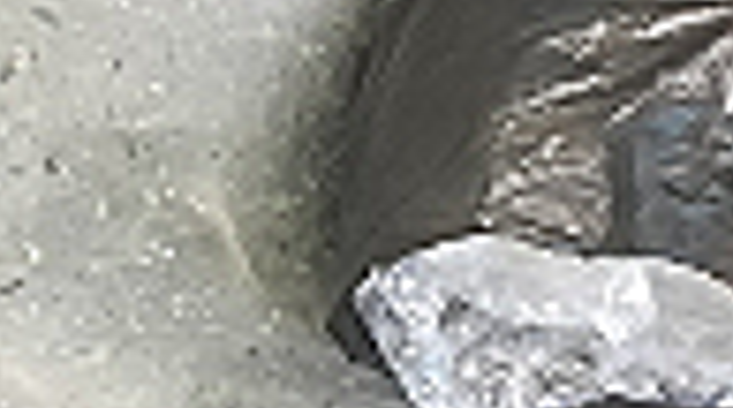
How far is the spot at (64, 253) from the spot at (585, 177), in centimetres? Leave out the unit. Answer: 28.2
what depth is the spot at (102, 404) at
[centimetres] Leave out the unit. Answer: 38.6
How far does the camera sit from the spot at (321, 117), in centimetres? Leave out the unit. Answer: 41.6
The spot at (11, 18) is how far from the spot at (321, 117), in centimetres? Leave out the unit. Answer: 16.2
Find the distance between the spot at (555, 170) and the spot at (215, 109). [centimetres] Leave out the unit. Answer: 23.2
